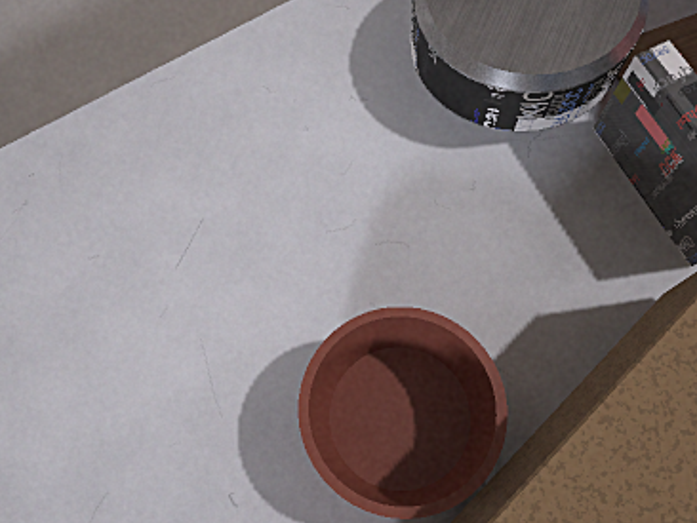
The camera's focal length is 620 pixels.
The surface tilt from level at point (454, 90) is 90 deg.
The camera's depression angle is 70 deg.
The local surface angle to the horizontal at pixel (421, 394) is 0 deg.
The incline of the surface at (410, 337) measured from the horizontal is 80 deg.
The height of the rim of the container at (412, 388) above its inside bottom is 30 mm.
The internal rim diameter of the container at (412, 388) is 56 mm.
